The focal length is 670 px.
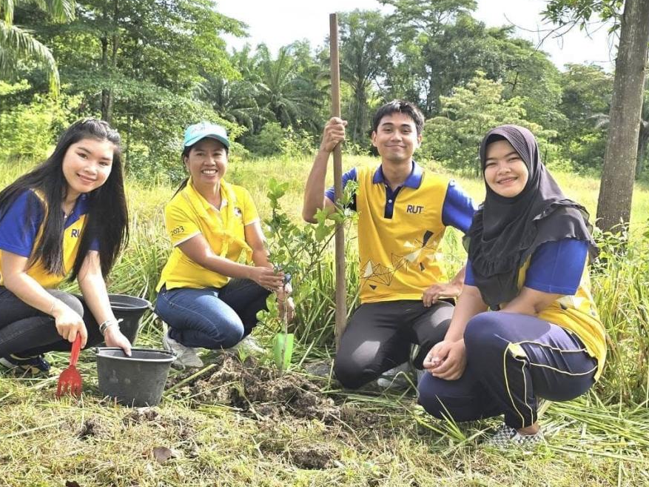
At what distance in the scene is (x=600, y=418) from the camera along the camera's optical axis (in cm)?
285

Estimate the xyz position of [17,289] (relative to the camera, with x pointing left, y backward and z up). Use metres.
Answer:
(1.19, -2.59, -0.18)

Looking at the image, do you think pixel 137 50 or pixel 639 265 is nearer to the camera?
pixel 639 265

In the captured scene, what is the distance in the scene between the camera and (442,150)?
26031 millimetres

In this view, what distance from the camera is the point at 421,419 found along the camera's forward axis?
2.71 m

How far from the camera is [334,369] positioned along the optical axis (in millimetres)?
3116

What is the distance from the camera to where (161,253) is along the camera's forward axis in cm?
468

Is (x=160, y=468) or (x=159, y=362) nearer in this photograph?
(x=160, y=468)

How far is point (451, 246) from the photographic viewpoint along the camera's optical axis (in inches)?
197

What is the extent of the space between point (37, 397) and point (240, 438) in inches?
33.5

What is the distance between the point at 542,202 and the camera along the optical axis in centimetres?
246

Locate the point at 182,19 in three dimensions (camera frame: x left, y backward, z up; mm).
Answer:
(4065, -18912, 6396)

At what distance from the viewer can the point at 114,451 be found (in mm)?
2137

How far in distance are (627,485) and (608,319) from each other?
113 centimetres

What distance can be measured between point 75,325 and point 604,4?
426 cm

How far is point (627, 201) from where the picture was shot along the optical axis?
206 inches

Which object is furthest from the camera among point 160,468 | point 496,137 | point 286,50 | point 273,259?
point 286,50

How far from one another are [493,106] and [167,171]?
13.1 m

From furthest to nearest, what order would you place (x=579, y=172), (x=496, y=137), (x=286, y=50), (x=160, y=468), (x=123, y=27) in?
1. (x=286, y=50)
2. (x=579, y=172)
3. (x=123, y=27)
4. (x=496, y=137)
5. (x=160, y=468)

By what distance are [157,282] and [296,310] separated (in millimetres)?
1195

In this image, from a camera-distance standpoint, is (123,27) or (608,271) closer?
(608,271)

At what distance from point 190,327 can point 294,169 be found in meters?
16.1

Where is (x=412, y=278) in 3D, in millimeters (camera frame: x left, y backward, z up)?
(-419, -3234, -164)
